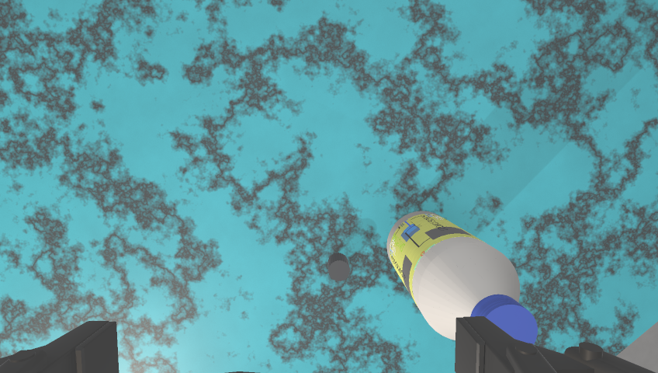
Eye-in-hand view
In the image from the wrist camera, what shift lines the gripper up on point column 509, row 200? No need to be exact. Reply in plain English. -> Go 189 millimeters to the right and 14 millimeters up.
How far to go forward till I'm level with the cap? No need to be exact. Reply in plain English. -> Something like 219 millimeters.
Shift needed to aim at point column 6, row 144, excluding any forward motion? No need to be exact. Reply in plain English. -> 277 millimeters to the left and 66 millimeters up to line up with point column 6, row 144.
